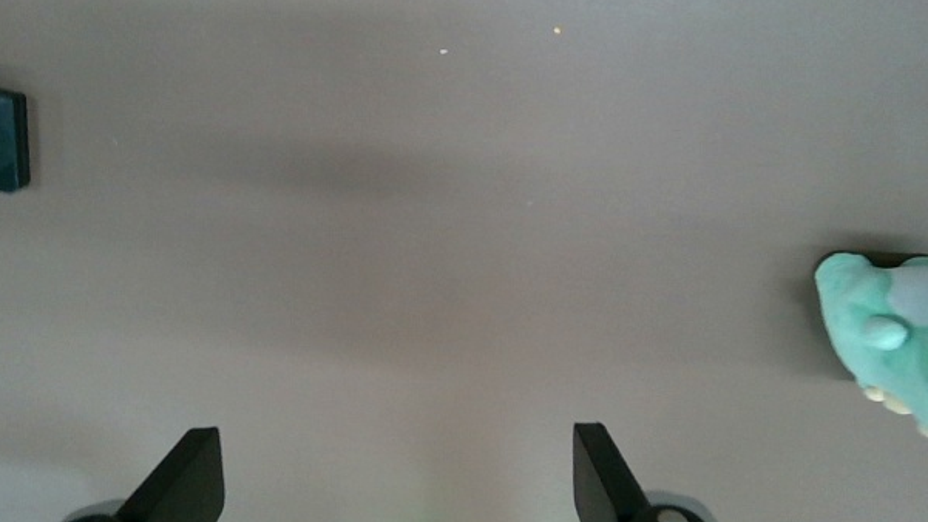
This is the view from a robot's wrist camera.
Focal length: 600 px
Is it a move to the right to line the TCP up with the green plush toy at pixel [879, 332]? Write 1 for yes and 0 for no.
1
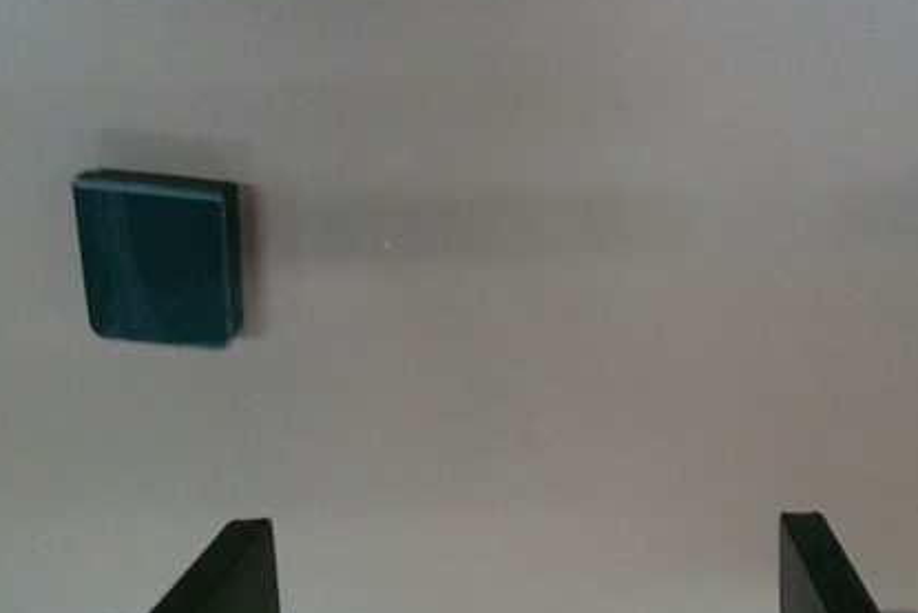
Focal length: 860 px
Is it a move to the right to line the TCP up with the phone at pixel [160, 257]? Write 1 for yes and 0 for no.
0
